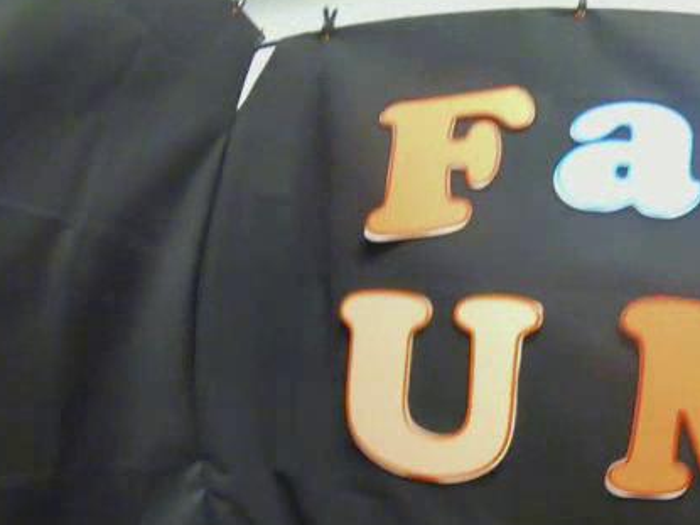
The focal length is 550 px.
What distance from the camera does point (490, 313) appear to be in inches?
22.50

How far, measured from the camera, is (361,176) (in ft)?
2.318

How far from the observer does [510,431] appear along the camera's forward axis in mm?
542

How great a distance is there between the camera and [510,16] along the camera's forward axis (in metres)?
0.703

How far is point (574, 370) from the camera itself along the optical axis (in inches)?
20.48

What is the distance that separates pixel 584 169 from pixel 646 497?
0.425 metres

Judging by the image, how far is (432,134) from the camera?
2.197 ft

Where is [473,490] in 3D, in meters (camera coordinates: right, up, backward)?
(0.125, -0.290, -0.546)

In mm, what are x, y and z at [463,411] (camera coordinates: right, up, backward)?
(124, -191, -582)

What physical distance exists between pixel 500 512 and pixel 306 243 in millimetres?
453

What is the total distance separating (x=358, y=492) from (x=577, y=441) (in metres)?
0.287

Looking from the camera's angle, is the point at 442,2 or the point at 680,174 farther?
the point at 442,2

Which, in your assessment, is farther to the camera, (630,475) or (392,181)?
(392,181)

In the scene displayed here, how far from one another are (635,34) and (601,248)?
36.3 cm

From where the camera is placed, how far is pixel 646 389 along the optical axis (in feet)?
1.539

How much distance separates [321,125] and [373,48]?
0.167m

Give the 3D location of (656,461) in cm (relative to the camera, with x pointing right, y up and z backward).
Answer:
(30.5, -23.3, -44.9)

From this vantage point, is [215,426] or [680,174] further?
[215,426]

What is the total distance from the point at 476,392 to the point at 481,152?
0.322 m

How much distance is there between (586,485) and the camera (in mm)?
488

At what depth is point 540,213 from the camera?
57.8 cm
